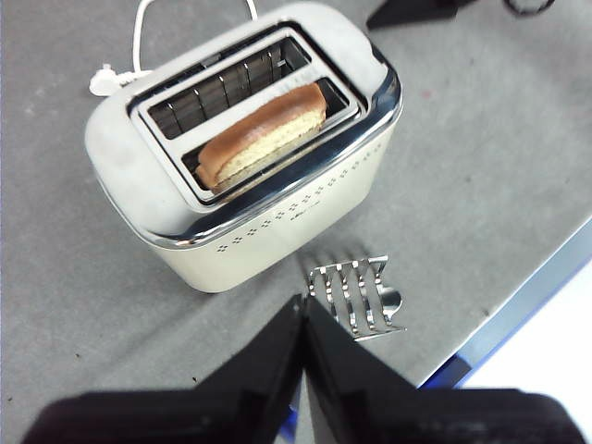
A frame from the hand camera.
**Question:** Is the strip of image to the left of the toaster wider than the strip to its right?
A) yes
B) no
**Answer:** B

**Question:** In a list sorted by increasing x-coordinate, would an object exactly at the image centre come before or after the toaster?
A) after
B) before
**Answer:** A

